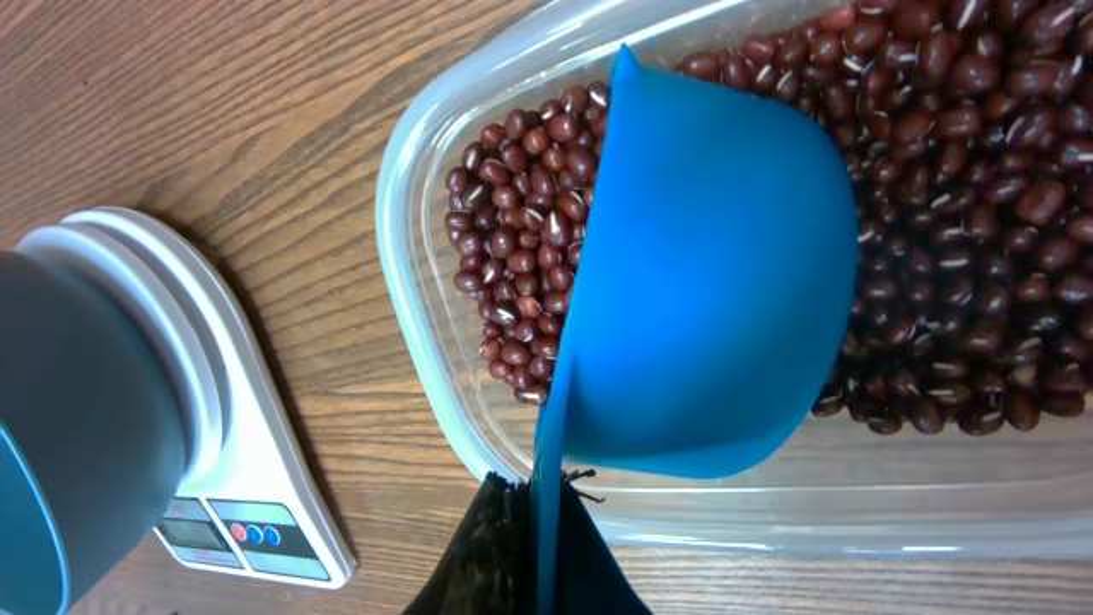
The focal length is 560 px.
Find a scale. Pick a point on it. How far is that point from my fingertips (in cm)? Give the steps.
Where the fingertips would meet: at (540, 508), depth ~ 9.5 cm
Scale: at (248, 527), depth ~ 30.2 cm
Ahead = object depth - fingertip depth = 30.2 - 9.5 = 20.7 cm
Right of the fingertips ~ -16.1 cm
Down from the fingertips ~ 8.7 cm
Distance = sqrt(ahead**2 + right**2 + down**2) = sqrt(20.7**2 + (-16.1)**2 + 8.7**2) = 27.6 cm
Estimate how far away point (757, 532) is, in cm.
20.1
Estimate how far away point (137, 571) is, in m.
0.42
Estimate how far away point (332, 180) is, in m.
0.23
